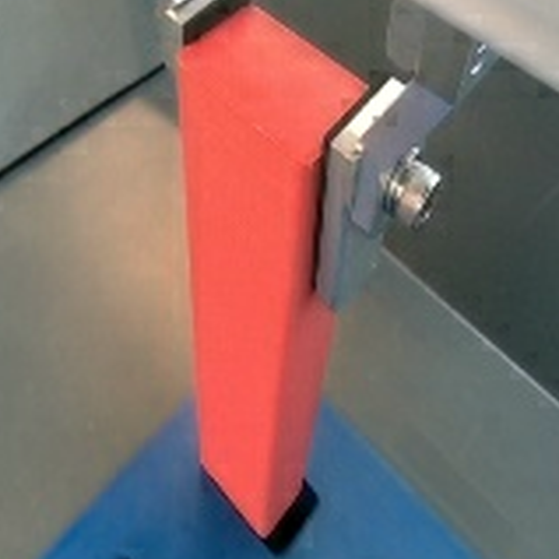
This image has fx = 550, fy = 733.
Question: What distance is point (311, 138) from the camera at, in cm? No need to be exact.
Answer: 11 cm.

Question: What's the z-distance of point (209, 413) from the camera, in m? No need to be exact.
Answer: 0.19 m.

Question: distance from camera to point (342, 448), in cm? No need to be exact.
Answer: 25 cm.

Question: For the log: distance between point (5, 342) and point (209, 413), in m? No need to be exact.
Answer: 0.18 m.

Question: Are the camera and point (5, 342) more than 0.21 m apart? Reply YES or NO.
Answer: YES.

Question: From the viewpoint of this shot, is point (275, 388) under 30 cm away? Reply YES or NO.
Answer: YES.

